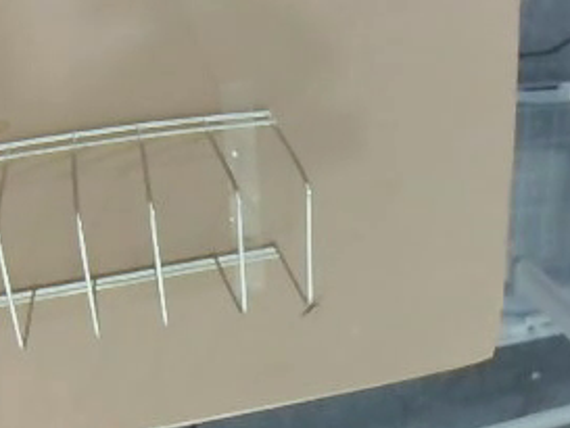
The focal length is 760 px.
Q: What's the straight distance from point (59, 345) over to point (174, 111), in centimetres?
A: 16.2cm
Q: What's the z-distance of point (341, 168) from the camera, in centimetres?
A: 46.0cm
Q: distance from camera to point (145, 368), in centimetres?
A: 47.7cm
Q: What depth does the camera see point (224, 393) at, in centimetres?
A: 49.9cm
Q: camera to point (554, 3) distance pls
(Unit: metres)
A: 1.379m
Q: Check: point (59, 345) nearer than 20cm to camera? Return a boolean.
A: false
